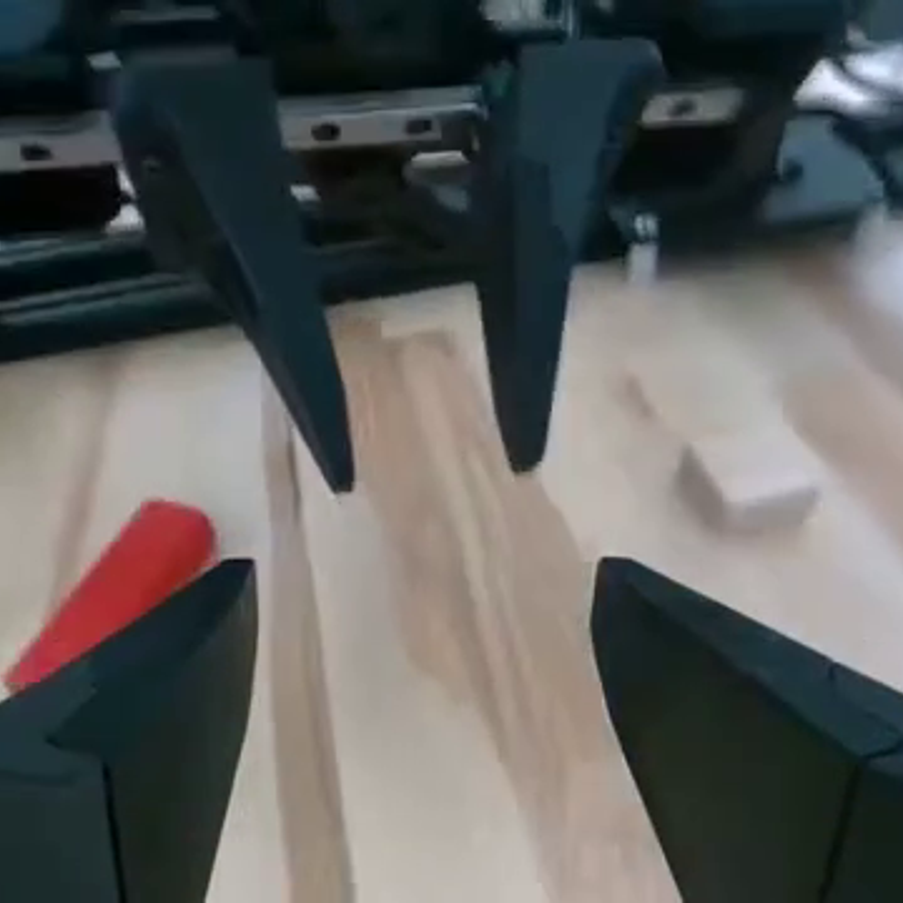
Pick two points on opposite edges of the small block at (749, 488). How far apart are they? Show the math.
Real size ≈ 3.3 cm
Opposite edges: (740, 433), (757, 529)
Size in the image = √((757 − 740)² + (529 − 433)²) = 97 px
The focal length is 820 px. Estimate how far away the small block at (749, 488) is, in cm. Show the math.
Depth = focal length × real size / size in the image = 820 × 3.3 / 97 = 27.9 cm
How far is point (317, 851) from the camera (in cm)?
20.3
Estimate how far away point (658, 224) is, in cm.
35.5
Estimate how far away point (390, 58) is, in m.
0.165
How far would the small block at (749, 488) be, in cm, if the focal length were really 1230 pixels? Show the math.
Depth = focal length × real size / size in the image = 1230 × 3.3 / 97 = 41.8 cm
